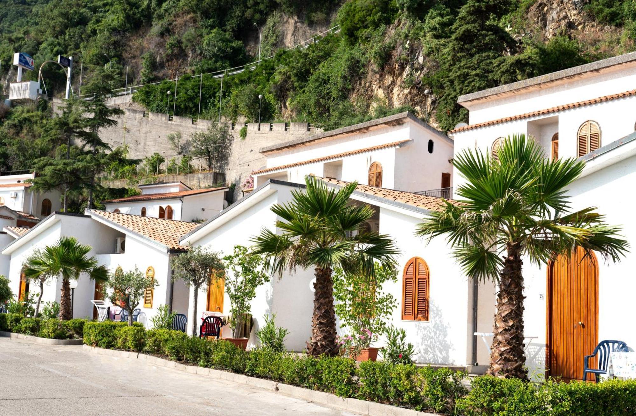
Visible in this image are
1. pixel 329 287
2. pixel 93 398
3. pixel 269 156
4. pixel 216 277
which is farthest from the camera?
pixel 269 156

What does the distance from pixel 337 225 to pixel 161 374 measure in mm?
5154

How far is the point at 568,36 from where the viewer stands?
3703cm

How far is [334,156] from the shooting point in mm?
29391

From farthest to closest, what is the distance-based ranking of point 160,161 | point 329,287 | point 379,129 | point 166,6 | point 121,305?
point 166,6
point 160,161
point 379,129
point 121,305
point 329,287

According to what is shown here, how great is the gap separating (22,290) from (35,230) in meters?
3.19

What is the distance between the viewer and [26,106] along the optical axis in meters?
73.9

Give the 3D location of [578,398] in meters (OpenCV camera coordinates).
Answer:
(3.37, 2.46, 8.41)

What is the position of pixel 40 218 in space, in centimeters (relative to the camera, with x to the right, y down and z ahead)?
(-2101, 76, 4928)

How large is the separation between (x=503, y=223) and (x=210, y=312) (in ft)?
41.2

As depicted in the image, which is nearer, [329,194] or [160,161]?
[329,194]

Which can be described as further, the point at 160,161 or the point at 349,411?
the point at 160,161

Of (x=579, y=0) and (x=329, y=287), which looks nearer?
(x=329, y=287)

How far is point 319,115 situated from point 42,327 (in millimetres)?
33238

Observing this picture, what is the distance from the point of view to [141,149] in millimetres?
62469

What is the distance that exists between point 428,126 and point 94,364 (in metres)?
17.1

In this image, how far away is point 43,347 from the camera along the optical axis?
1936cm

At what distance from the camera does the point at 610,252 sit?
9977 mm

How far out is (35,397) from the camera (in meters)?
10.4

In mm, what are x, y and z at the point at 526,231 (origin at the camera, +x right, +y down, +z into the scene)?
(3964, 439, 12383)

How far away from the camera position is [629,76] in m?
20.9

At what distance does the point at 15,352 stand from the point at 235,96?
4796 cm

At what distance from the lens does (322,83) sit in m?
51.9
